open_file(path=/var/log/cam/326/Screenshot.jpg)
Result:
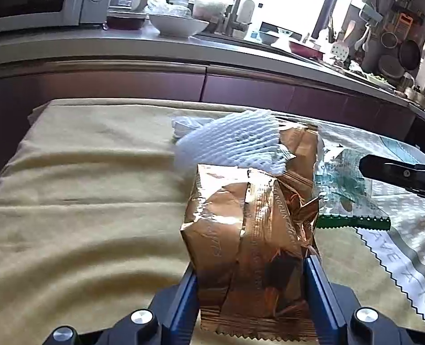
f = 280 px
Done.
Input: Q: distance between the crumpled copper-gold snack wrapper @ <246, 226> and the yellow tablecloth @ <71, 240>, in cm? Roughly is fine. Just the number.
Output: 14
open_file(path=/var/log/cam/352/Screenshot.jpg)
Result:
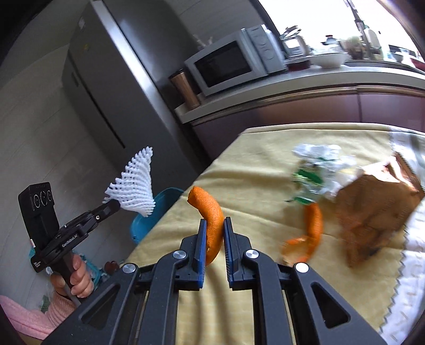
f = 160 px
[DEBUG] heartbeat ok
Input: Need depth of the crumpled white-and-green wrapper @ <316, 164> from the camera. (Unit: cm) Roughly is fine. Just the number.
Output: 18
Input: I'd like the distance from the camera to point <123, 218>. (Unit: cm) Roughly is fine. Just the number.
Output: 137
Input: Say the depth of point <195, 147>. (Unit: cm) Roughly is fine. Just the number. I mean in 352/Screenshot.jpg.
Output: 83
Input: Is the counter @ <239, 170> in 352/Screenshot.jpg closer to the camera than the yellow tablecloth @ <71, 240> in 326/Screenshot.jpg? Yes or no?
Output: no
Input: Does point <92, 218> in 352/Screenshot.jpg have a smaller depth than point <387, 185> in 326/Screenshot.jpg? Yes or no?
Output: yes
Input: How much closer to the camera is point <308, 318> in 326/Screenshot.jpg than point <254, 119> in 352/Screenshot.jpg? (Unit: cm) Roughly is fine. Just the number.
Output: 47
